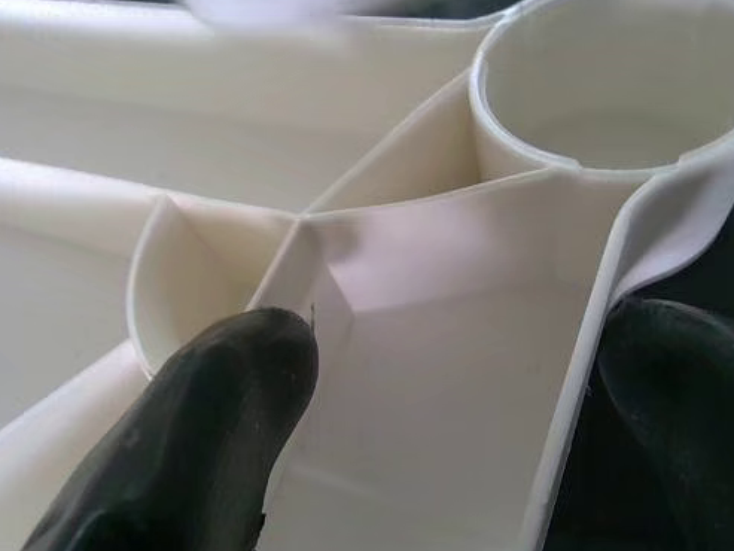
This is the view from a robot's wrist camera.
Checking the spot at pixel (276, 435) against the spot at pixel (724, 517), the farther from the camera turns out to be the spot at pixel (276, 435).
The depth of the spot at pixel (341, 276) is 5 inches.
The distance from the camera to the spot at pixel (313, 270) is 5 inches.
The distance between the lens and the spot at pixel (222, 377) is 3 inches.
